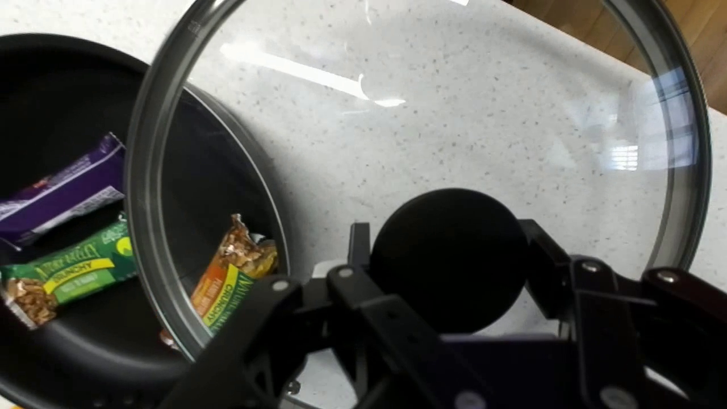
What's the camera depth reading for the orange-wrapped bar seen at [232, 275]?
From the viewpoint of this photo, the orange-wrapped bar seen at [232, 275] is 29.8 centimetres away.
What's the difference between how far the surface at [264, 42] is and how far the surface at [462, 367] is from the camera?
Depth-wise, the surface at [264, 42] exceeds the surface at [462, 367] by 20.5 centimetres.
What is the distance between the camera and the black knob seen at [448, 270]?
The z-distance from the camera to the black knob seen at [448, 270] is 14.8 centimetres.
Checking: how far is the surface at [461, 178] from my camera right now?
The range from the camera to the surface at [461, 178] is 29.4 centimetres.
